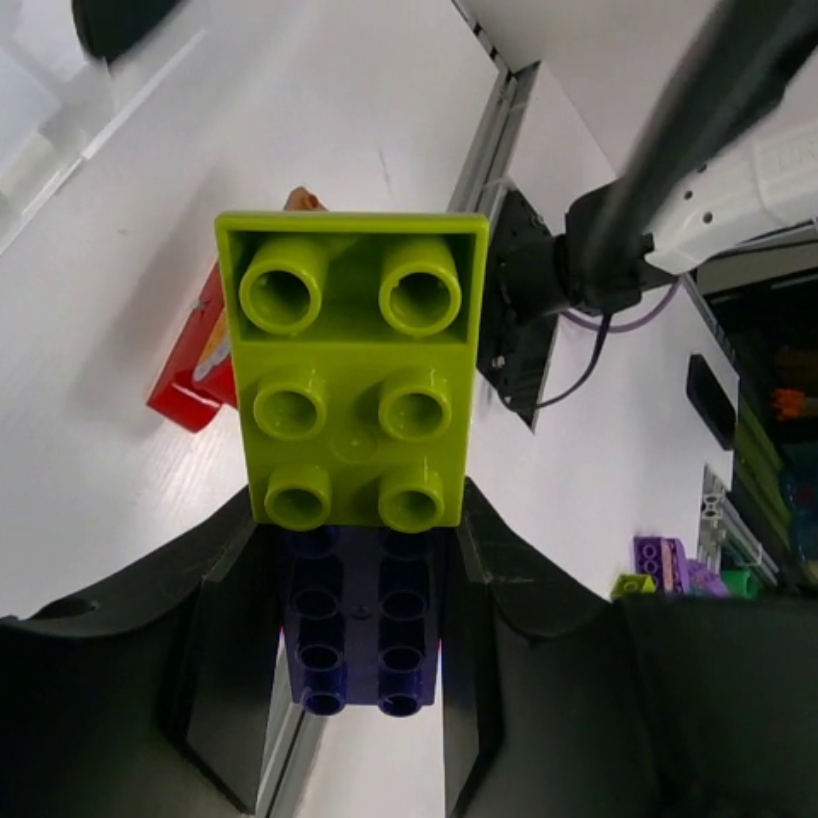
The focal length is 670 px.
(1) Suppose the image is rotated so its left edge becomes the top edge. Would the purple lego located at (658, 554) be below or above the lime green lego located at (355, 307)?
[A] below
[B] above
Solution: A
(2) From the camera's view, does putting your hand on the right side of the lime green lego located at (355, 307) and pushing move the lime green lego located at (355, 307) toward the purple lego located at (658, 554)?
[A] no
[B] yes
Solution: A
